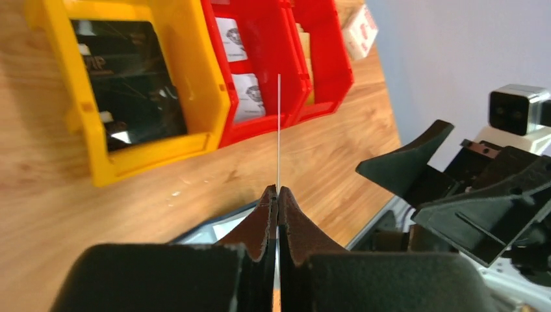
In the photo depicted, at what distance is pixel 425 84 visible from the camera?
2.171 ft

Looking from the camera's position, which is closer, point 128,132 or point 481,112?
point 128,132

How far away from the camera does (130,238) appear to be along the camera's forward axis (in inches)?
10.52

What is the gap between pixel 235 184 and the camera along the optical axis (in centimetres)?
35.6

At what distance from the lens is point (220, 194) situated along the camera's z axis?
339mm

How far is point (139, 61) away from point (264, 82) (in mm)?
157

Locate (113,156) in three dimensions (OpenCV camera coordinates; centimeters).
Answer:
(-13.5, -0.1, 22.6)

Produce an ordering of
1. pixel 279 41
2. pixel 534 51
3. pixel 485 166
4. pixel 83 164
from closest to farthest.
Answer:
1. pixel 83 164
2. pixel 485 166
3. pixel 279 41
4. pixel 534 51

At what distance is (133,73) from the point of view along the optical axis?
0.28 meters

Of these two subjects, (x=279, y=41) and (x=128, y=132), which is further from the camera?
(x=279, y=41)

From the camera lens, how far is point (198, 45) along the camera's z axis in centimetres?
26.0

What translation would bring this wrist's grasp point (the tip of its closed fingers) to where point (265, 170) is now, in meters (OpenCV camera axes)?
(-0.020, -0.001, 0.244)

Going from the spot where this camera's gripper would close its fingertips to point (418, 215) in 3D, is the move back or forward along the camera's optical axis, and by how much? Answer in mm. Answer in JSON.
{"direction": "forward", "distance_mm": 66}

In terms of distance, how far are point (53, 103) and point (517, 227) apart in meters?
0.40

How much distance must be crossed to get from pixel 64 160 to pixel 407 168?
0.33 meters

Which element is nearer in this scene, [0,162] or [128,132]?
[0,162]

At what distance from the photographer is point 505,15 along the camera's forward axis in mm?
532

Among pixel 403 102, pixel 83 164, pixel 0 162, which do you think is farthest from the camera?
pixel 403 102

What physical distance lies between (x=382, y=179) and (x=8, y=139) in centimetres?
33.8

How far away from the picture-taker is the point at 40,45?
235 mm

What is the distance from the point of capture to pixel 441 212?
21.7 centimetres

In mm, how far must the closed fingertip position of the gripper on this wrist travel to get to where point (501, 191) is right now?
187

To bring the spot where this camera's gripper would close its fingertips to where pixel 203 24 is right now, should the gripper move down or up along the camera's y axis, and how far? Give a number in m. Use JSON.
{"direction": "up", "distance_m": 0.141}

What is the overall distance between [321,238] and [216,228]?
255 mm

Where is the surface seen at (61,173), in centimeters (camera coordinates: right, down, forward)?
(-18.6, 1.3, 23.5)

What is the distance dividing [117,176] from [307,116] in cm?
26.5

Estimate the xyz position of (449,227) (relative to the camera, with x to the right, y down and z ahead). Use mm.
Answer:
(136, 55, 224)
